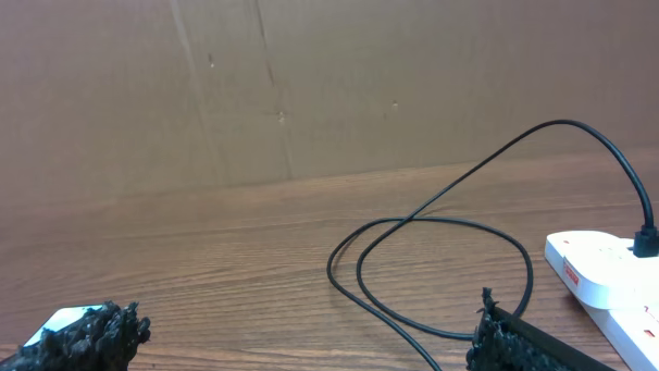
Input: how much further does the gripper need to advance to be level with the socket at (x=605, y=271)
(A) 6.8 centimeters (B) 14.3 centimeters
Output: B
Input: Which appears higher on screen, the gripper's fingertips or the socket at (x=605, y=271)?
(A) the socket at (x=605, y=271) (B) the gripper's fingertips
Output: A
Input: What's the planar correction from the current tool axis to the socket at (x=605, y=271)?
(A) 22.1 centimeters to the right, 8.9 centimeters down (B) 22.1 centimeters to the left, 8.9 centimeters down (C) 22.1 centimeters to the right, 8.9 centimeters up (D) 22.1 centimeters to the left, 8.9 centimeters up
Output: A
